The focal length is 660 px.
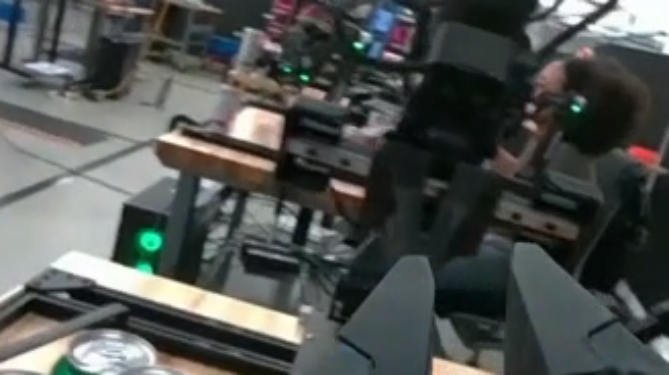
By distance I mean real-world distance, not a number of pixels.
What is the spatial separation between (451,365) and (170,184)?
6.228 ft

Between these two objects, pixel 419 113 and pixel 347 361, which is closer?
pixel 347 361

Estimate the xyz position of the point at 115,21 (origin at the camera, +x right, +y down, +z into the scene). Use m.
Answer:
(-1.802, -1.374, 5.520)

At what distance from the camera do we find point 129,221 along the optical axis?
7.518 feet

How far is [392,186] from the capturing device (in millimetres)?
358

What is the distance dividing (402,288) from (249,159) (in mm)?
1774

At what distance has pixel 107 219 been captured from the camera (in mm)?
3475

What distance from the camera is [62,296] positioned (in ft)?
2.555

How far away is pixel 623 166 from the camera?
2135 mm

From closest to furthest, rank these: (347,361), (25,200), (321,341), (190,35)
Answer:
1. (347,361)
2. (321,341)
3. (25,200)
4. (190,35)

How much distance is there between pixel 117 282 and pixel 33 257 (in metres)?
2.226

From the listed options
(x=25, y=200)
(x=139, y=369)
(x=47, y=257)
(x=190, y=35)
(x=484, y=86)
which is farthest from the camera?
(x=190, y=35)

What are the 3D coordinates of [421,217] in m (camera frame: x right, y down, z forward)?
(0.045, 0.015, 0.340)

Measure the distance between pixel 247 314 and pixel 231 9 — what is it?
16.043 ft

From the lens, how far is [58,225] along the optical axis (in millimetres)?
3235

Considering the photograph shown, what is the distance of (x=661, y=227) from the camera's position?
3.700m

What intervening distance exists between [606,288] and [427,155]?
7.030ft

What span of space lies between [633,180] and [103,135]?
3837mm

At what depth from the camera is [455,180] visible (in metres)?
0.354

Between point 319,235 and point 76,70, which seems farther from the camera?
point 76,70

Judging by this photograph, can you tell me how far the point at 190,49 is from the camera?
5595 mm

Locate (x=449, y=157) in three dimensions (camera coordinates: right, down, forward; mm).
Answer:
(65, -17, 370)

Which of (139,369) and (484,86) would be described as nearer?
(484,86)
